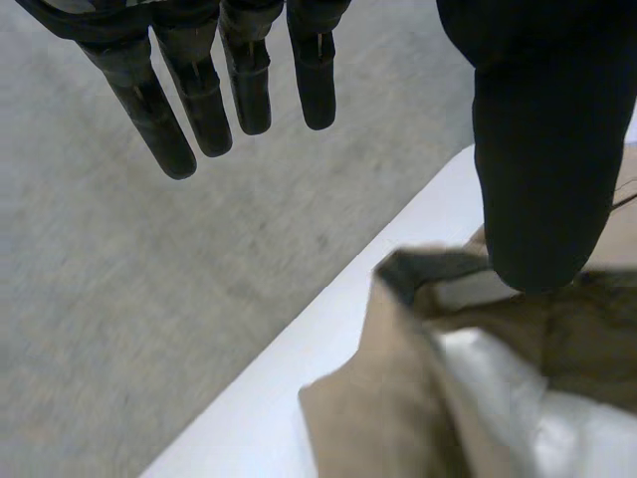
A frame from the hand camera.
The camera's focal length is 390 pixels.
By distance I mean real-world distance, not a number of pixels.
how far the spot at pixel (242, 156) from the spot at pixel (111, 296) -> 314 mm.
Give me the depth of the spot at pixel (242, 156). -> 699 mm.
Tell me the distance from the camera to the spot at pixel (296, 146). -> 747 mm.
